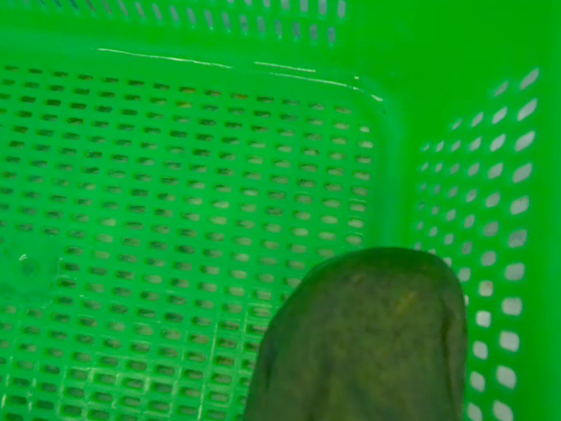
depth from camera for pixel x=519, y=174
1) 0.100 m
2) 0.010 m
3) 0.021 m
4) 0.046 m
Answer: 1
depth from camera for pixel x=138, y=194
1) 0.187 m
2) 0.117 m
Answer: 1
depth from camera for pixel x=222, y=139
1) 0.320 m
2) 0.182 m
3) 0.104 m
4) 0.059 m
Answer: 2
